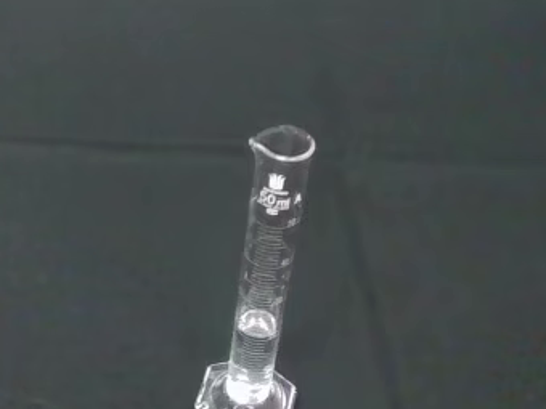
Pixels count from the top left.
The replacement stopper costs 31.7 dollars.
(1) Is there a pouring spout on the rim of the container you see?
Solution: Yes, there is.
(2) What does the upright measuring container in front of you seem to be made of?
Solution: It seems to be made of clear glass.
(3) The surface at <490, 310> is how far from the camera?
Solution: 68.0 cm
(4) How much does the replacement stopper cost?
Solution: 31.7 dollars.
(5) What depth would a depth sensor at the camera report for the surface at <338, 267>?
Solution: 69.4 cm
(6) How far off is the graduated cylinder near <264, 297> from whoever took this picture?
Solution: 51.8 cm
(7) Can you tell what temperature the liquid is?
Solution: I can't tell the liquid's temperature from a photo.
